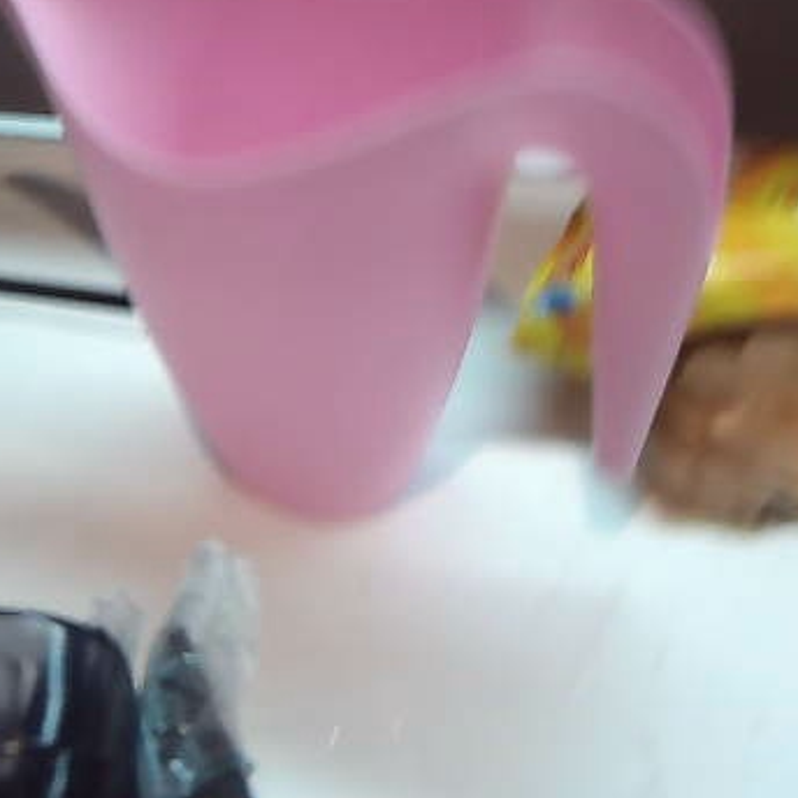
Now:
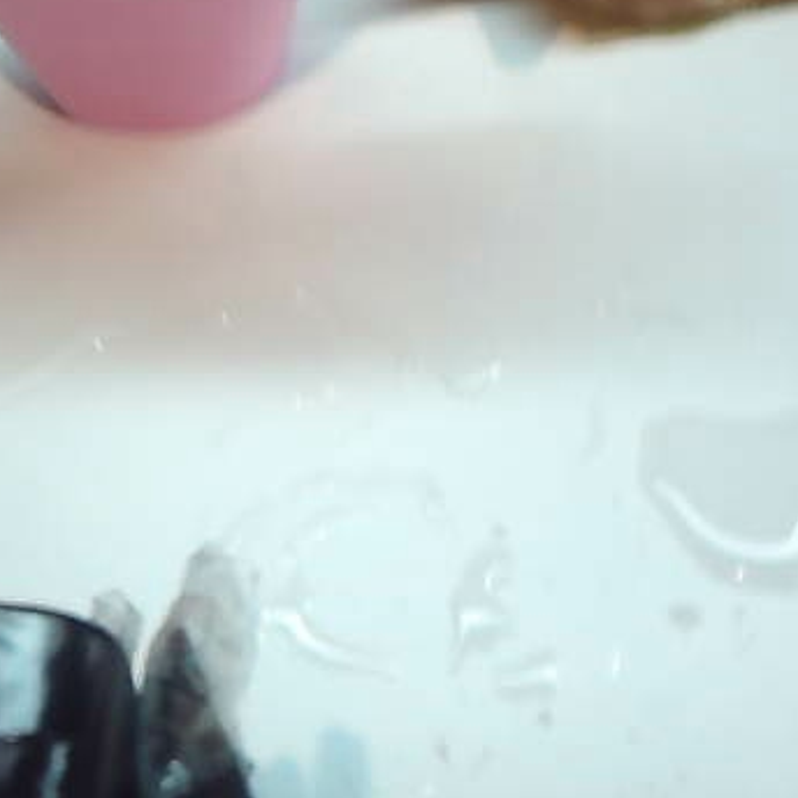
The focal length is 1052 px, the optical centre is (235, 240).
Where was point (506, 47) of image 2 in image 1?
[598, 504]
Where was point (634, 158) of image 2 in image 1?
[684, 649]
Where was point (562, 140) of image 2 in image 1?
[628, 613]
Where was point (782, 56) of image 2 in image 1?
out of view
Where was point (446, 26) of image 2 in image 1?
[552, 468]
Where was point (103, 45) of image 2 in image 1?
[273, 460]
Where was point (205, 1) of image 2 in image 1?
[357, 454]
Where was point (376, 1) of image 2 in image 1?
[497, 416]
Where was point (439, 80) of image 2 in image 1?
[537, 518]
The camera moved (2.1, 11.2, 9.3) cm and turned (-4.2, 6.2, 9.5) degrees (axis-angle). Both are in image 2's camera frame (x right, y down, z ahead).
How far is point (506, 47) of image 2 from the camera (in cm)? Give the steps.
Same point in image 1: (598, 504)
Lens distortion: small
Without the rotation = (598, 504) rotated by (4.2, -6.2, -9.5) degrees = (501, 365)
Shift in y = 365 − 47 = 318 px
Pixels from centre = 365 − 240 = 125 px
Depth = (focal length × move down − pixels from centre × move ahead) / shift = (1052 × 11.2 − 125 × 9.3) / 318 = (11782.4 − 1162.5) / 318 = 10619.9 / 318 = 33.4 cm
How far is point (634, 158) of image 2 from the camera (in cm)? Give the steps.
Same point in image 1: (684, 649)
Lens distortion: small
Without the rotation = (684, 649) rotated by (4.2, -6.2, -9.5) degrees = (597, 483)
Shift in y = 483 − 158 = 325 px
Pixels from centre = 483 − 240 = 243 px
Depth = (focal length × move down − pixels from centre × move ahead) / shift = (1052 × 11.2 − 243 × 9.3) / 325 = (11782.4 − 2259.9) / 325 = 9522.5 / 325 = 29.3 cm
